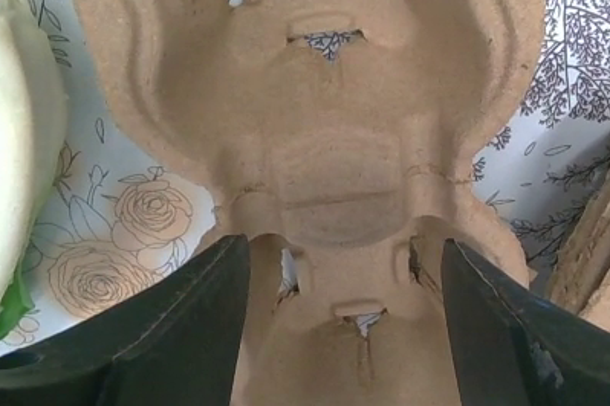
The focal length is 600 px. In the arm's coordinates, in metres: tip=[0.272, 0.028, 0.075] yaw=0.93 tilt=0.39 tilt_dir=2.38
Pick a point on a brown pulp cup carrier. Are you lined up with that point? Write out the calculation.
Brown pulp cup carrier: pixel (337, 162)
Going straight down, the gripper lands at: (344, 241)
Error right in the image ≈ -0.002 m
Error up in the image ≈ 0.019 m
Image right, in the arm's axes = (cos(yaw), sin(yaw)) = (cos(0.93), sin(0.93)) = (0.598, 0.802)
Image up, in the arm's axes = (-sin(yaw), cos(yaw)) = (-0.802, 0.598)
Move = error right × image right + error up × image up = -0.002 × (0.598, 0.802) + 0.019 × (-0.802, 0.598) = (-0.016, 0.010) m
New position = tip + move = (0.272, 0.028) + (-0.016, 0.010) = (0.256, 0.038) m
Distance to move = √((-0.016)² + 0.010²) = 0.019 m
Lined up (within 0.02 m)? 0.019 < 0.02, so yes
